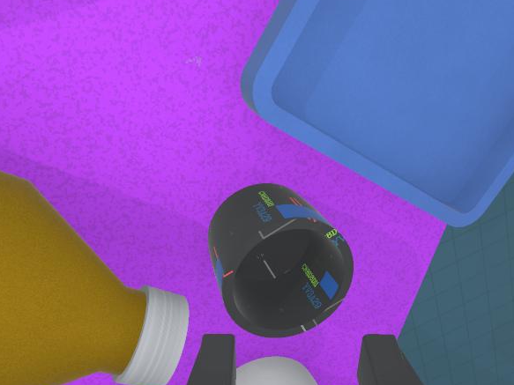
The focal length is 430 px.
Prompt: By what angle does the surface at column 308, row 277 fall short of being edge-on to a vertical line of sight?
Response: 1 deg

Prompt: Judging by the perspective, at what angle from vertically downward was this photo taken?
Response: 26 deg

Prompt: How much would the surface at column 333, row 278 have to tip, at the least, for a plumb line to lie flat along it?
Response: 0 deg

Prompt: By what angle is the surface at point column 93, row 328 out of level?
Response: 43 deg

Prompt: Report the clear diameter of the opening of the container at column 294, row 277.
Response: 0.039 metres

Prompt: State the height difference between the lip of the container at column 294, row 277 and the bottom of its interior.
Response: 0.030 metres

